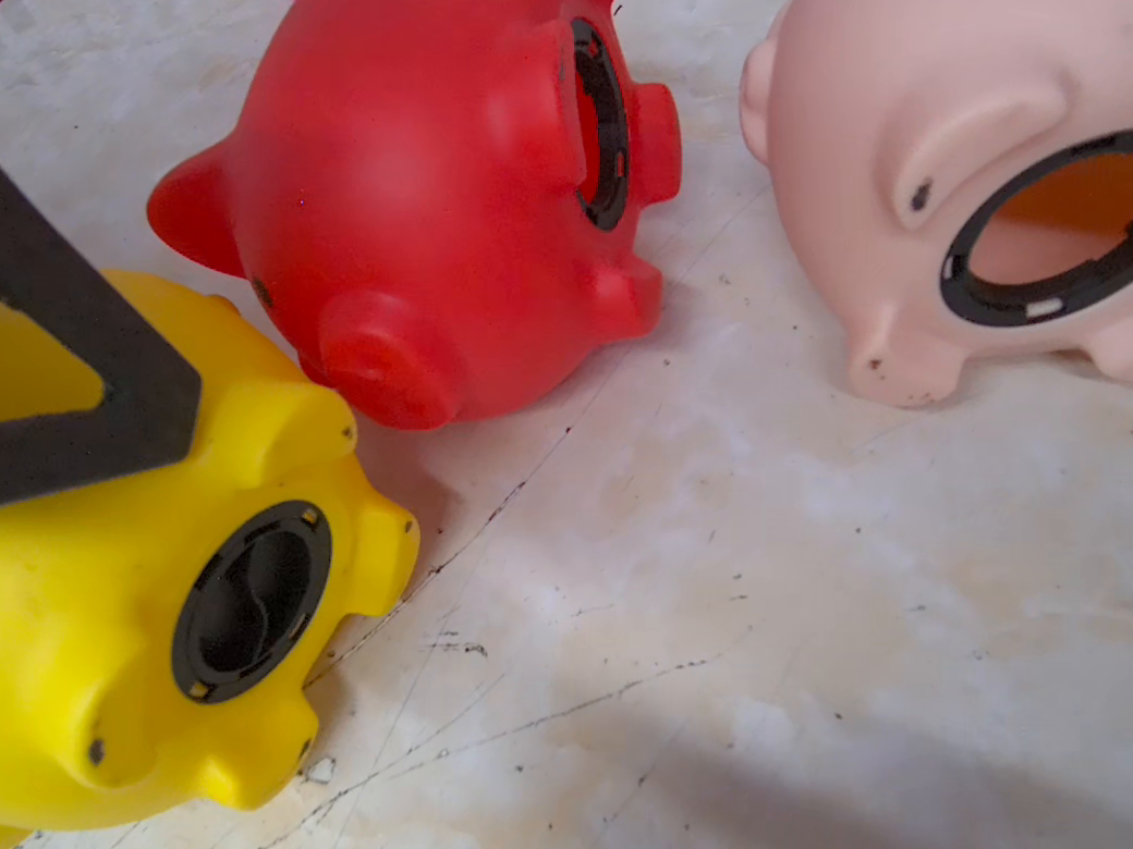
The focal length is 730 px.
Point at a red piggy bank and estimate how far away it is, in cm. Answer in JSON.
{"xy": [425, 186], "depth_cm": 15.0}
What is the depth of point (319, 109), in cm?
15.3
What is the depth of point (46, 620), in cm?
11.6
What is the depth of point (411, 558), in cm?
18.0
